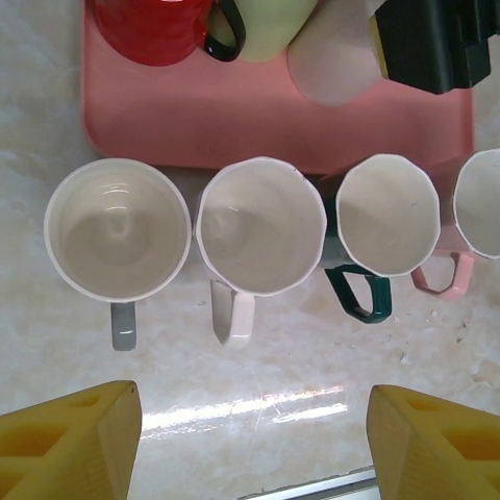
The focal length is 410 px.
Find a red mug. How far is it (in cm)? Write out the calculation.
Position in the image: (152, 31)
Endpoints: (101, 32), (244, 32)
Size in the image = 244 - 101 = 143 px
Physical size ≈ 10.9 cm
Distance = focal length · physical size / size in the image = 410 · 10.9 / 143 = 31.3 cm
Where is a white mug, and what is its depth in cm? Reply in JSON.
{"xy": [118, 221], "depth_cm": 32.0}
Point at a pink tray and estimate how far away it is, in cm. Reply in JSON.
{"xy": [201, 111], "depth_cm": 34.6}
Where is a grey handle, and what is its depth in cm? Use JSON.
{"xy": [123, 313], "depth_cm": 24.4}
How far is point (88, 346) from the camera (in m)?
0.320
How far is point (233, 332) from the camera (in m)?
0.252
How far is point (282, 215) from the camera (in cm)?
29.8
